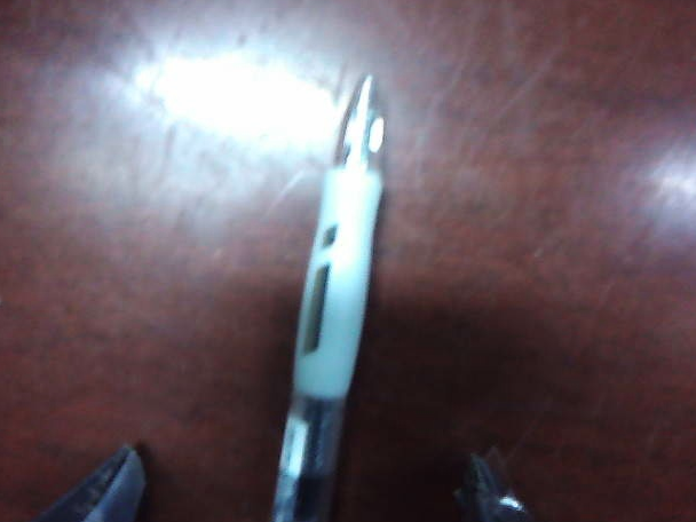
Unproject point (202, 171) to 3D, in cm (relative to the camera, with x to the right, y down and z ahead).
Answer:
(-2.8, -1.7, 9.9)

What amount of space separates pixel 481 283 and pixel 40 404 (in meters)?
0.090

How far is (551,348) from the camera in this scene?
0.335ft

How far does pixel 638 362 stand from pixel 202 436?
8.7 cm

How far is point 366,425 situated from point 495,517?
0.032 metres

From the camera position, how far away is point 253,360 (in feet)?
0.335

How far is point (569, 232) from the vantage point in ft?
0.330

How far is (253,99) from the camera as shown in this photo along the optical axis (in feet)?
0.323

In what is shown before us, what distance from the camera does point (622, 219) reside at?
0.100 meters

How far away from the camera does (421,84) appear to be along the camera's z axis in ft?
0.323

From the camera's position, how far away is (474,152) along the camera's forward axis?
0.327ft

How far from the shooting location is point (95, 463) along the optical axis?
4.09 inches

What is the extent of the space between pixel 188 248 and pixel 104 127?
27mm

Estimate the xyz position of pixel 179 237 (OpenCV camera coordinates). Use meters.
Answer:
(-0.033, -0.005, 0.101)

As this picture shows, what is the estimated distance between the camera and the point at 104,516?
8.0 cm

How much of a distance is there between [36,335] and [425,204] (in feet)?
0.262

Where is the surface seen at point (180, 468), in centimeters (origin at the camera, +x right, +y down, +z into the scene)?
(-3.3, 4.1, 10.4)
